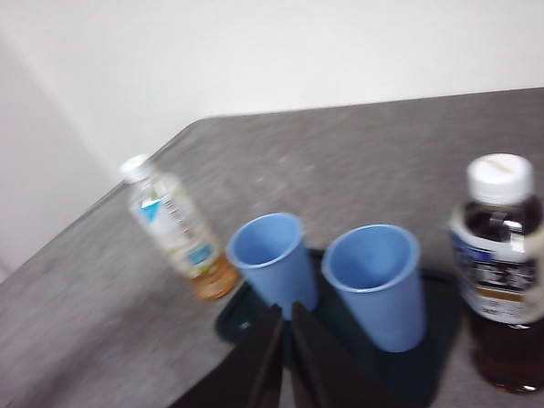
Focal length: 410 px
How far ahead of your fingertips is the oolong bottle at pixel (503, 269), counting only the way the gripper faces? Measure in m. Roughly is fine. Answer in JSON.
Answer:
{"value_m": 0.11}
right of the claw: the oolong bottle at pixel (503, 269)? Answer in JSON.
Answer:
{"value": true}
